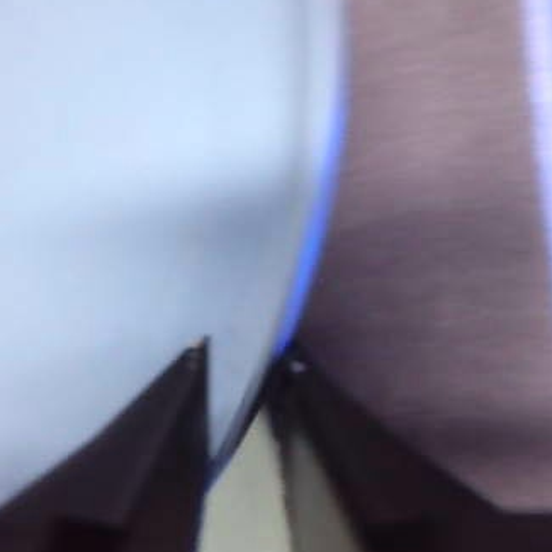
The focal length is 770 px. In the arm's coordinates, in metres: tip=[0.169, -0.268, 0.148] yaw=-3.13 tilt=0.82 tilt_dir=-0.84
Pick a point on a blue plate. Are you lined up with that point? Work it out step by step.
Blue plate: pixel (12, 179)
Where the gripper would land if it went straight down: (515, 391)
Offset right in the image ≈ -0.079 m
Offset up in the image ≈ 0.052 m
Image right, in the arm's axes = (cos(yaw), sin(yaw)) = (cos(-3.13), sin(-3.13)) = (-1.000, -0.012)
Image up, in the arm's axes = (-sin(yaw), cos(yaw)) = (0.012, -1.000)
Move = offset right × image right + offset up × image up = -0.079 × (-1.000, -0.012) + 0.052 × (0.012, -1.000) = (0.080, -0.051) m
Target = tip + move = (0.169, -0.268) + (0.080, -0.051) = (0.249, -0.319) m
Length of the move = √(0.080² + (-0.051)²) = 0.095 m
Lined up (within 0.02 m)? 0.095 ≥ 0.02, so no
